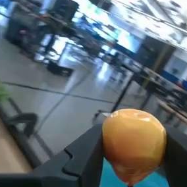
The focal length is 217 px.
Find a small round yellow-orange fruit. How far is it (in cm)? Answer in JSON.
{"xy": [133, 138], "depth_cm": 9.0}
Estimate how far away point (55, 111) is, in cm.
266.4
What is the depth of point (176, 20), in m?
3.92
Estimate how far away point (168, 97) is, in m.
3.24
